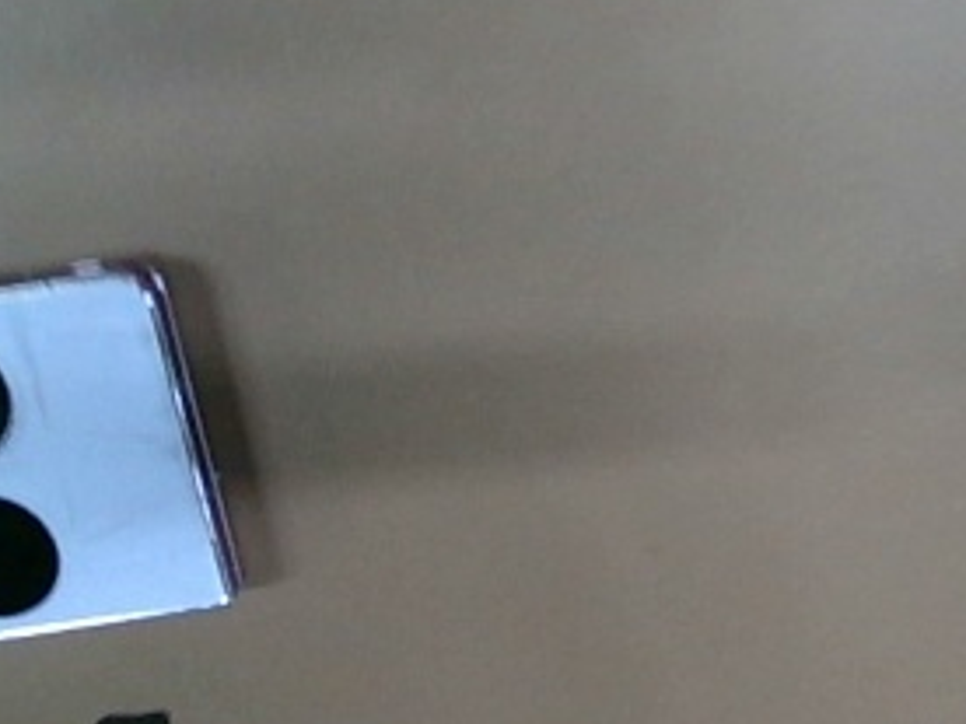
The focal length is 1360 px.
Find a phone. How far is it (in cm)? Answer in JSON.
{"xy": [33, 424], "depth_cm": 30.5}
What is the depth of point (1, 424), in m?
0.305
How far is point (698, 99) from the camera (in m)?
0.307
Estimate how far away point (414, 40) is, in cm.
30.4
